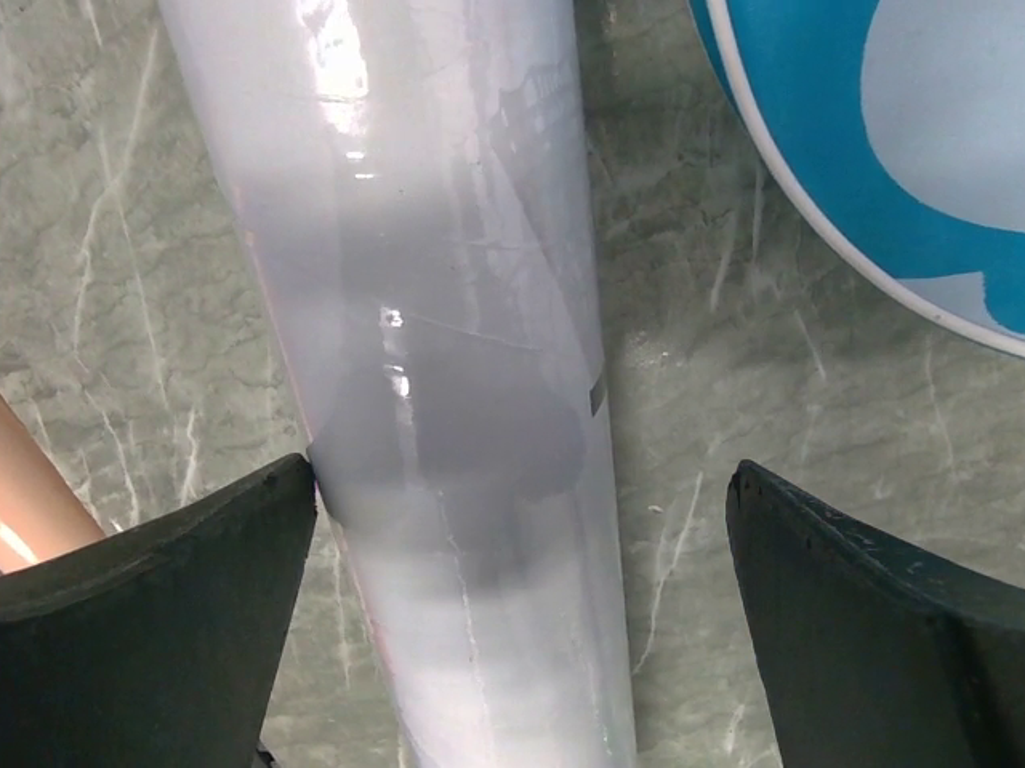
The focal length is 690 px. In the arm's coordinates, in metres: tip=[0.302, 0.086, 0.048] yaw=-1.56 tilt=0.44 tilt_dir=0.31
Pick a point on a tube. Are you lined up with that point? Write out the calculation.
Tube: pixel (389, 108)
Spot straight below the gripper: (522, 469)
Error right in the image ≈ -0.015 m
Error up in the image ≈ 0.074 m
Image right, in the arm's axes = (cos(yaw), sin(yaw)) = (cos(-1.56), sin(-1.56)) = (0.011, -1.000)
Image up, in the arm's axes = (-sin(yaw), cos(yaw)) = (1.000, 0.011)
Move = error right * image right + error up * image up = -0.015 * (0.011, -1.000) + 0.074 * (1.000, 0.011) = (0.074, 0.016) m
Goal = tip + move = (0.302, 0.086) + (0.074, 0.016) = (0.376, 0.102) m
Distance to move = sqrt(0.074^2 + 0.016^2) = 0.076 m
Lined up (within 0.02 m)? 0.076 >= 0.02, so no
